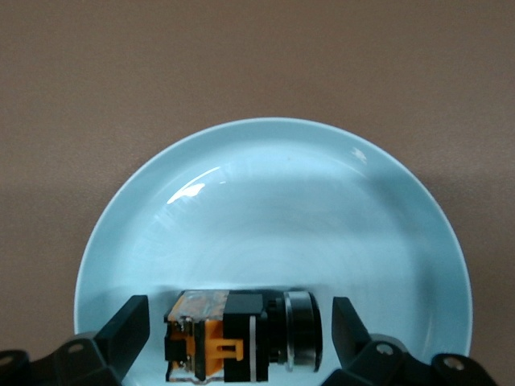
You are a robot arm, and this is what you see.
> from the fingertips, is the plate at (261, 203) under 5 centimetres away
Return a boolean.
false
